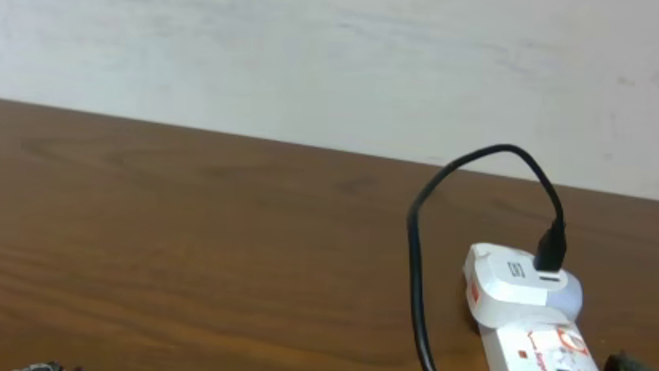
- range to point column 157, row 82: 60.3 cm
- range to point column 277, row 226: 46.3 cm
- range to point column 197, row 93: 60.6 cm
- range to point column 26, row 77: 61.2 cm
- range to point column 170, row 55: 58.8 cm
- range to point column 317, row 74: 58.9 cm
